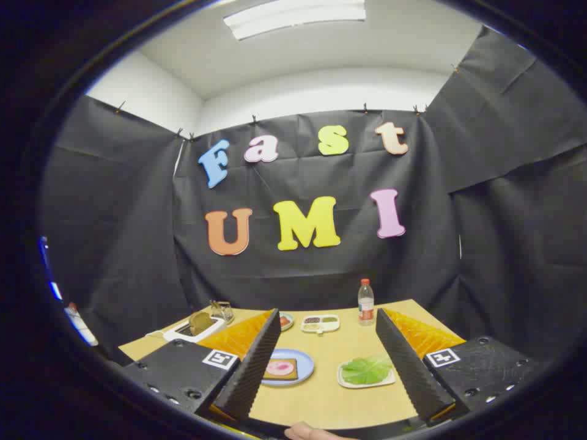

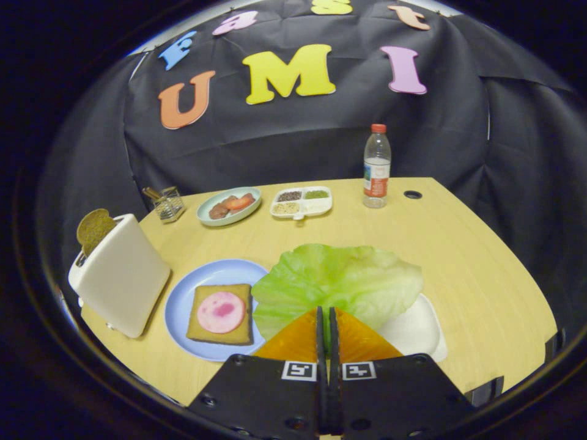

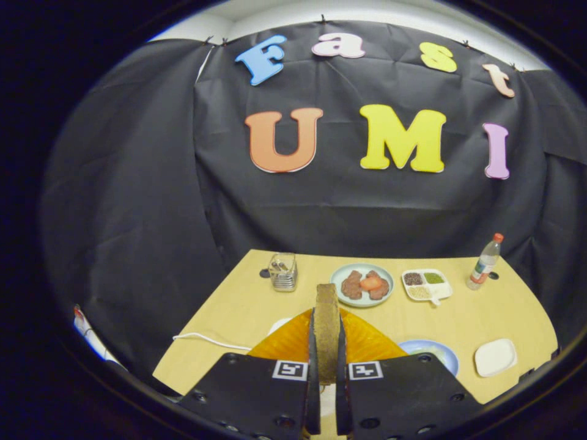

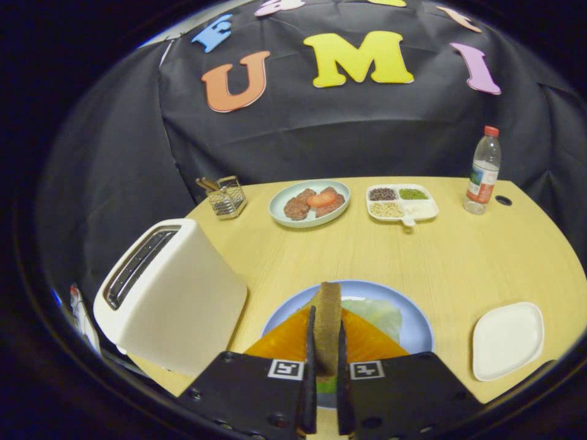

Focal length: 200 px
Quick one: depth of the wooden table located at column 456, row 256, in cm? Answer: 25.3
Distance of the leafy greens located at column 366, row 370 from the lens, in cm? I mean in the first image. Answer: 34.6
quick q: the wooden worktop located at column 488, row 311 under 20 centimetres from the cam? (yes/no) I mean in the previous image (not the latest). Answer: No.
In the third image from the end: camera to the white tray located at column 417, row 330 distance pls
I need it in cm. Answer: 16.8
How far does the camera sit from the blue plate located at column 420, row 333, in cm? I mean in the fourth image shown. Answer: 16.1
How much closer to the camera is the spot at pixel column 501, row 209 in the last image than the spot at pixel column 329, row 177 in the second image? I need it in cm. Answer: 50.8
